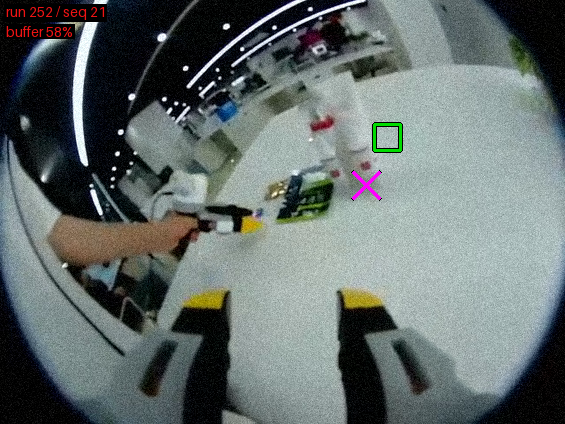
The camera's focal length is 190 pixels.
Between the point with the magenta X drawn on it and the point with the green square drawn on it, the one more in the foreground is the point with the magenta X drawn on it.
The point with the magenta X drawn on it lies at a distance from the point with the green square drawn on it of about 6.4 in.
